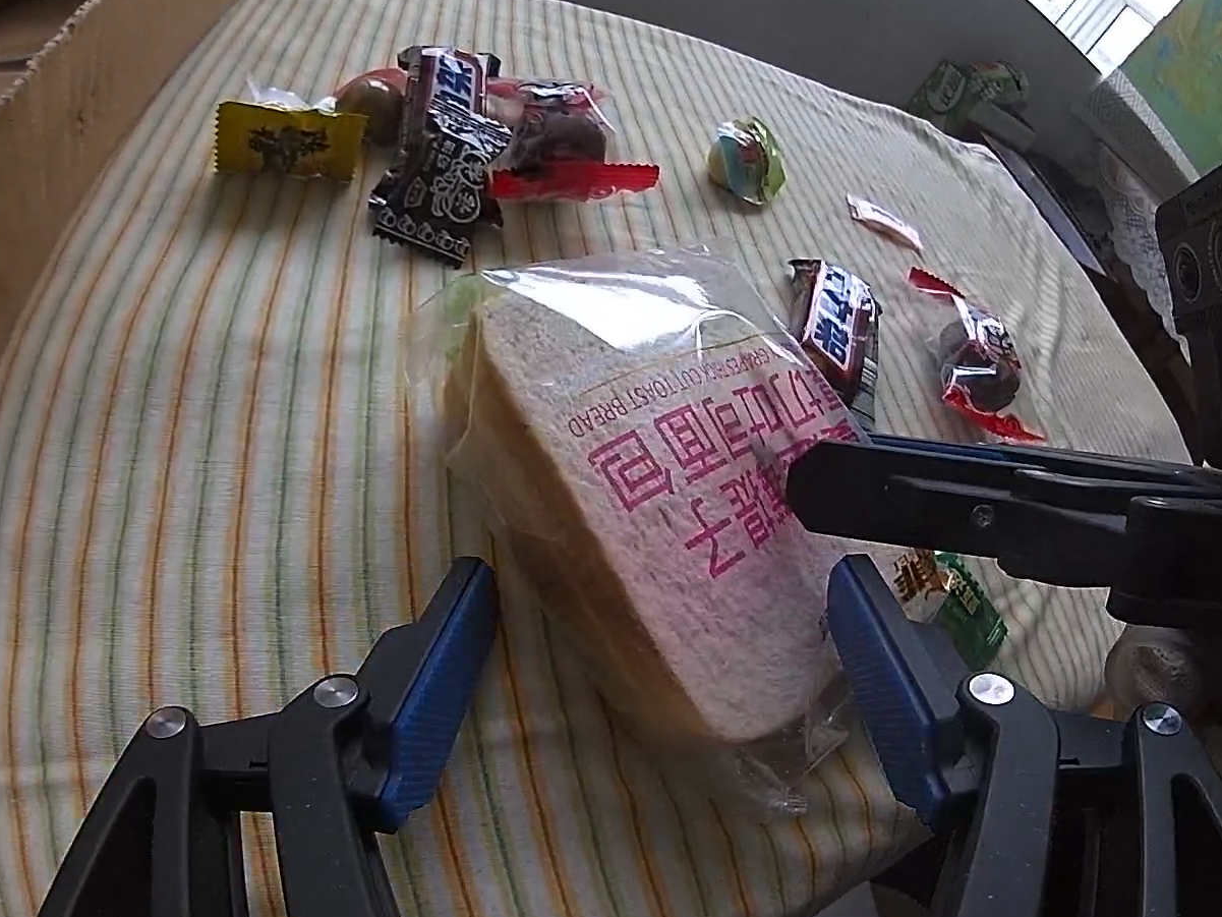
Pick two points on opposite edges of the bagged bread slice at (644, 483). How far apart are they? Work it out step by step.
Physical size ≈ 7.7 cm
Endpoints: (626, 716), (656, 330)
Apparent size = √((656 - 626)² + (716 - 330)²) = 387 px
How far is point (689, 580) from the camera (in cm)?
10.3
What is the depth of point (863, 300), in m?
0.212
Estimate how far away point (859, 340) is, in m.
0.198
